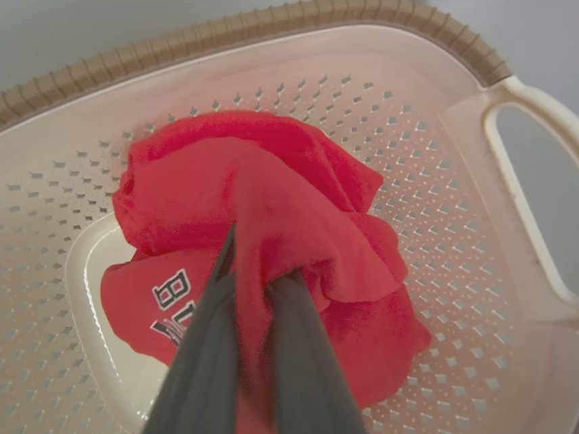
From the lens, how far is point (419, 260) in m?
0.25

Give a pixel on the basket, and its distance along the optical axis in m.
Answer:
[170, 44], 0.128 m

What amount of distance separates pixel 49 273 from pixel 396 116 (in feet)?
0.80

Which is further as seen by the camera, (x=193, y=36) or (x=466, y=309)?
(x=466, y=309)

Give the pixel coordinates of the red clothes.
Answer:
(251,172)

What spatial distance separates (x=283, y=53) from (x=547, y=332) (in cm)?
19.1

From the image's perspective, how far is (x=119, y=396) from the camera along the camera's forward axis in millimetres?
241

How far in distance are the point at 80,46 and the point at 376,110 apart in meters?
0.19

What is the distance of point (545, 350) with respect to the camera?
177 mm

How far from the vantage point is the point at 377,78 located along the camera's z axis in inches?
7.37

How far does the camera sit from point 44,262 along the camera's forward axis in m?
0.20

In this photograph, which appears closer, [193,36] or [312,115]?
[193,36]

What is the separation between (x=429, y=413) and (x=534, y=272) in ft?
0.34

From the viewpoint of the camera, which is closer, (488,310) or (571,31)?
(488,310)

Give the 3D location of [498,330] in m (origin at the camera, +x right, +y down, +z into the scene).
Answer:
(0.122, 0.066, 0.204)

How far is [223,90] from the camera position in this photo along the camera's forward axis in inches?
6.66

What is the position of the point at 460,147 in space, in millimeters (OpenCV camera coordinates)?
(95, -39, 193)

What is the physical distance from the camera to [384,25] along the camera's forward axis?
0.511 ft

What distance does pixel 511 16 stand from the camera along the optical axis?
0.33 metres
